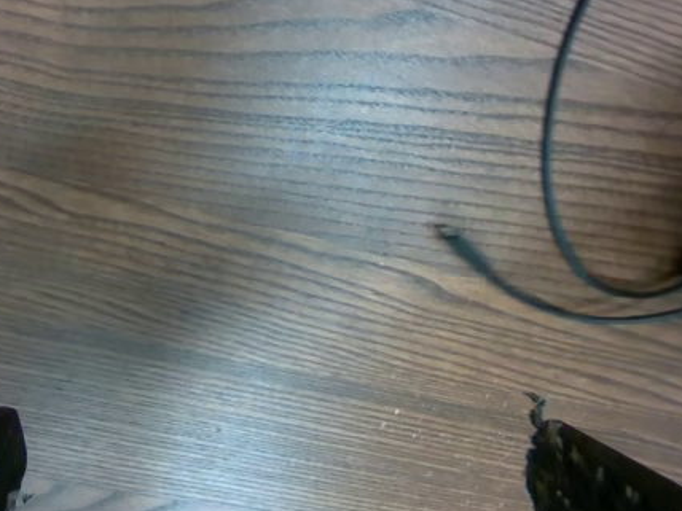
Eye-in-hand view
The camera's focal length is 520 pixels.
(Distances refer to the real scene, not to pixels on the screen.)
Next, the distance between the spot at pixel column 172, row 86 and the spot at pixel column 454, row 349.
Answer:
201 mm
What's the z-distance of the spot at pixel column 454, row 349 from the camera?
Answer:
295 mm
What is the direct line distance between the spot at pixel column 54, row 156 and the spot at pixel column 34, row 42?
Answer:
50 mm
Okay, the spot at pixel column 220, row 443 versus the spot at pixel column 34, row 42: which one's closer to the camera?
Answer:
The spot at pixel column 34, row 42
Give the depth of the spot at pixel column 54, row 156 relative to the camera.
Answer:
227 mm
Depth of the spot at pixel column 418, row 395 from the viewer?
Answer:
297 mm
